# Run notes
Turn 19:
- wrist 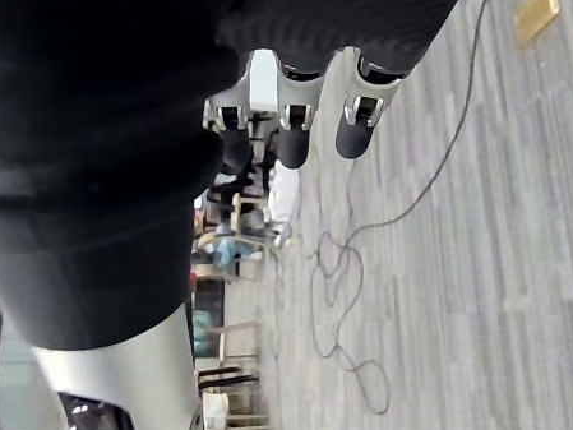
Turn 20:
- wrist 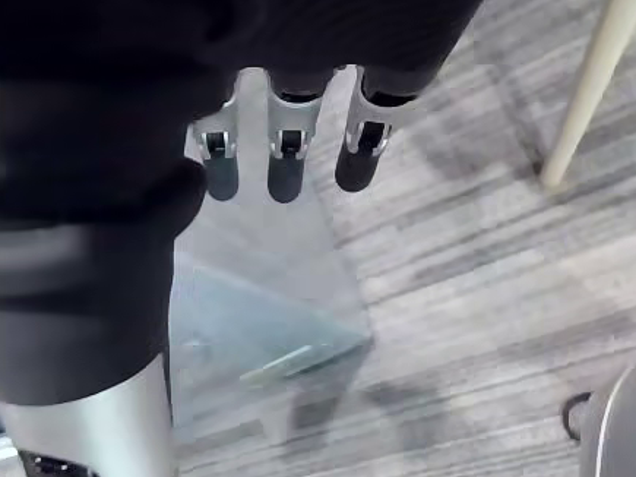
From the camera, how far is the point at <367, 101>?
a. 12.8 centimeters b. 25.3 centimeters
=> a.
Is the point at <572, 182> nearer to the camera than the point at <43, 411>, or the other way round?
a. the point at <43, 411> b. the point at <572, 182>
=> a.
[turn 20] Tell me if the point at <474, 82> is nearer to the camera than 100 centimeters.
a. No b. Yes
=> b.
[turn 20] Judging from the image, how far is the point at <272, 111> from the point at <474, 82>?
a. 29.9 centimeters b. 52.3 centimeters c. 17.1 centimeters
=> b.
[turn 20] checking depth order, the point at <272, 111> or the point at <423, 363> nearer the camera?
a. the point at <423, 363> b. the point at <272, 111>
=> b.
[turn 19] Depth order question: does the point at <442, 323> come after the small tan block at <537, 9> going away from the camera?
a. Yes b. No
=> a.
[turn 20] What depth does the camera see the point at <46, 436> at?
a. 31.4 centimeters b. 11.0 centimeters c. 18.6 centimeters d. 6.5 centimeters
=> d.
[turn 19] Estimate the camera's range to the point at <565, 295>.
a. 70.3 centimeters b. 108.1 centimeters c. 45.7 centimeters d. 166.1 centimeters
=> a.
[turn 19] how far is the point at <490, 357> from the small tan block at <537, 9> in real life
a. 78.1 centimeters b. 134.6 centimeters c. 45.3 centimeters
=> a.
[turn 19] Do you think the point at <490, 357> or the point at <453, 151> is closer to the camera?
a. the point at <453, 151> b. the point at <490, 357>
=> b.
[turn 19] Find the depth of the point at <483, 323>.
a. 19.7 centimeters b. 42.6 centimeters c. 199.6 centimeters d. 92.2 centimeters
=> d.
